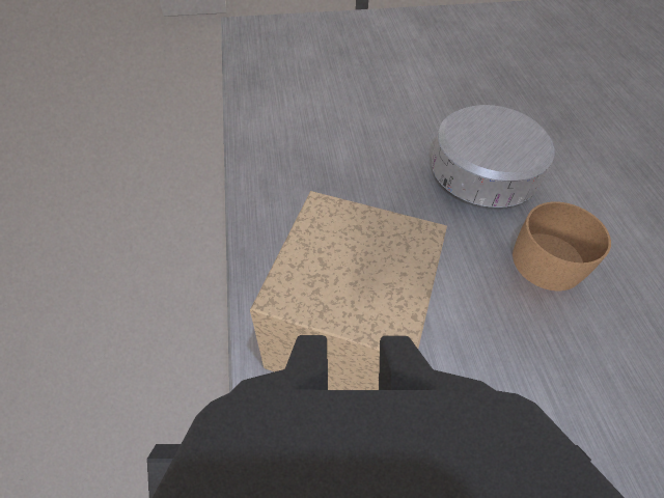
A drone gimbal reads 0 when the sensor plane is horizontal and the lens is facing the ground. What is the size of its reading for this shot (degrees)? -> Approximately 37 degrees
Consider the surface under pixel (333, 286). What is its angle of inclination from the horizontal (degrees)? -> Approximately 0 degrees
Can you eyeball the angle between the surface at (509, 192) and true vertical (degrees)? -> Approximately 0 degrees
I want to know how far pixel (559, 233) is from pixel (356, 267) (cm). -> Approximately 18 cm
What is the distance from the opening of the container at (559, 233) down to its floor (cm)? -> Approximately 3 cm
